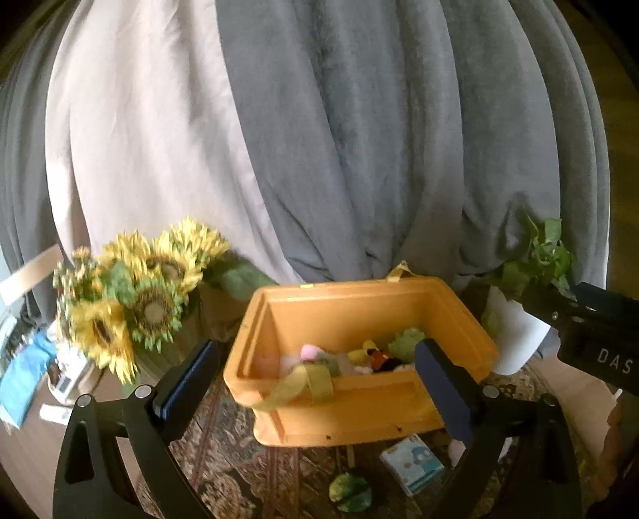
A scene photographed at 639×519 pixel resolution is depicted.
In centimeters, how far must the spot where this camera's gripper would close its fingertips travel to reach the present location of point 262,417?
19.2

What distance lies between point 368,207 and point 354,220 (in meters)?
0.029

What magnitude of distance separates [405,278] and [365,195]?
14.2 centimetres

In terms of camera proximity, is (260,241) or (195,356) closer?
(195,356)

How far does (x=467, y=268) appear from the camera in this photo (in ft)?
1.519

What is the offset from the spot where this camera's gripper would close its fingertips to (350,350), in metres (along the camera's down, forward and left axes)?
(0.102, 0.274, -0.059)

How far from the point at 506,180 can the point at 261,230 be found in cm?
42.9

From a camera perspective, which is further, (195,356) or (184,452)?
(184,452)

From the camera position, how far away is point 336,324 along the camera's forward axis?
1.253 ft

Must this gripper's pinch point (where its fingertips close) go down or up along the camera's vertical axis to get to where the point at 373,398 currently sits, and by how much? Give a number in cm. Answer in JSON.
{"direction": "down", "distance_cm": 9.1}

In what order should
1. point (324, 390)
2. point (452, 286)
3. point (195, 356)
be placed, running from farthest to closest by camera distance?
point (452, 286) > point (324, 390) > point (195, 356)

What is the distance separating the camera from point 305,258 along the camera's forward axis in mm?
468

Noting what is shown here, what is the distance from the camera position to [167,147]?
0.944ft

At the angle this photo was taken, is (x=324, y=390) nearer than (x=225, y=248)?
Yes

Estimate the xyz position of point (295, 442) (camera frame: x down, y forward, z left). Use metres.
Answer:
(0.220, 0.259, 0.028)

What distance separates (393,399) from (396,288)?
0.176 meters

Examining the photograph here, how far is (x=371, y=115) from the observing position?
27.9 centimetres

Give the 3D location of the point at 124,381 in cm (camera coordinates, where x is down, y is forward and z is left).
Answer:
(11.9, 18.2, 20.6)

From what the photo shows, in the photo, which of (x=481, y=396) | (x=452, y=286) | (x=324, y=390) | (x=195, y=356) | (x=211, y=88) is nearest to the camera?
(x=481, y=396)

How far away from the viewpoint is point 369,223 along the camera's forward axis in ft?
1.210

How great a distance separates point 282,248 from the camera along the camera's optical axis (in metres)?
0.463

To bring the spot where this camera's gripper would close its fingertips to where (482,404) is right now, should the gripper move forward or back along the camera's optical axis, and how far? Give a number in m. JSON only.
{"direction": "back", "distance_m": 0.072}

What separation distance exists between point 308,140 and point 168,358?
336mm

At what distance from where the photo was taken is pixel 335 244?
37.1cm

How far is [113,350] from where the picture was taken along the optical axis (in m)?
0.184

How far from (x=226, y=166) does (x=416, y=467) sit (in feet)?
1.609

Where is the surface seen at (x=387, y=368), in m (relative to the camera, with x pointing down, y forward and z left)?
(0.139, 0.321, -0.101)
